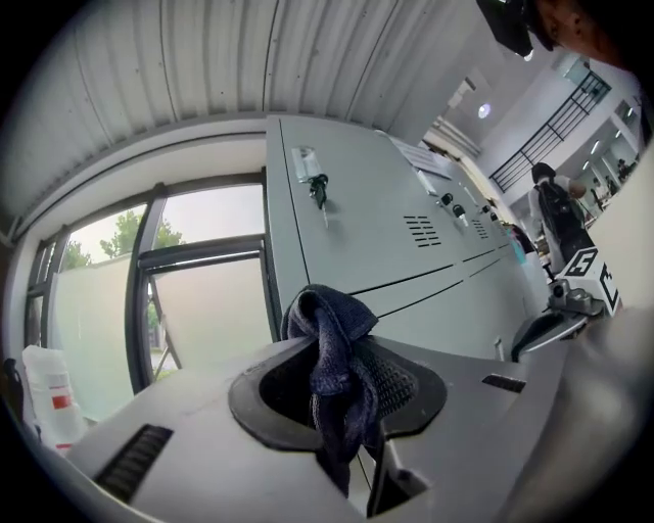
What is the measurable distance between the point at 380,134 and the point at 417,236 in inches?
15.40

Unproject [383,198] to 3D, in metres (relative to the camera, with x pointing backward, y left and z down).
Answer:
(-0.243, -0.090, -0.105)

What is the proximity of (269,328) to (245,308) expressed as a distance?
18.8cm

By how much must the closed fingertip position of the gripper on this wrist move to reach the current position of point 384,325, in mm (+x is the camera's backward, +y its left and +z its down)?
(-46, -51, 17)

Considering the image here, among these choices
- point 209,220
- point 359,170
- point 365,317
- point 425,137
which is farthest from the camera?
point 425,137

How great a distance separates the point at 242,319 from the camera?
0.843m

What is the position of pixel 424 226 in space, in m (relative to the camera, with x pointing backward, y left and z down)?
(-0.247, -0.168, -0.061)

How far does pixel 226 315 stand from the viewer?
821mm

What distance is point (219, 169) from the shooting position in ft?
3.227

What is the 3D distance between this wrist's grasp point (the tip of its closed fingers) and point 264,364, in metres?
0.062

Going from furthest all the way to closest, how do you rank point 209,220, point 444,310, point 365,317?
point 209,220
point 444,310
point 365,317

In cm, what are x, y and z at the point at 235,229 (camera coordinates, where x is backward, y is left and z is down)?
(-96.1, 65.5, -21.7)

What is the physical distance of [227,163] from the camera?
974 mm

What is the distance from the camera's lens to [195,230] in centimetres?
89.1

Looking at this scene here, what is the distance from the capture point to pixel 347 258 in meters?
0.176

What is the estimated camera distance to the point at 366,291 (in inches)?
6.55

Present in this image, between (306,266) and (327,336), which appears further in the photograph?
(306,266)

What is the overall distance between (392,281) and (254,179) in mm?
1406

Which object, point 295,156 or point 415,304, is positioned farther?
point 295,156

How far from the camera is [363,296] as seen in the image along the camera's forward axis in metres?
0.163

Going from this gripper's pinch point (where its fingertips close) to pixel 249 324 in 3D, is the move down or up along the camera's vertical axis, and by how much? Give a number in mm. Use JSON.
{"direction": "down", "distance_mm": 338}

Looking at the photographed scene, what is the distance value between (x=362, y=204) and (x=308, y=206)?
3.27 inches

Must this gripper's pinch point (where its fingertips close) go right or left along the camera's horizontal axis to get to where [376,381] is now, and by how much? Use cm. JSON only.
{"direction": "right", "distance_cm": 1.8}

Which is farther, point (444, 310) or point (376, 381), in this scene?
point (444, 310)

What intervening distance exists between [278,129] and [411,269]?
0.373m

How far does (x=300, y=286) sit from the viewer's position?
0.488 ft

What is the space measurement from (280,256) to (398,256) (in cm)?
15.0
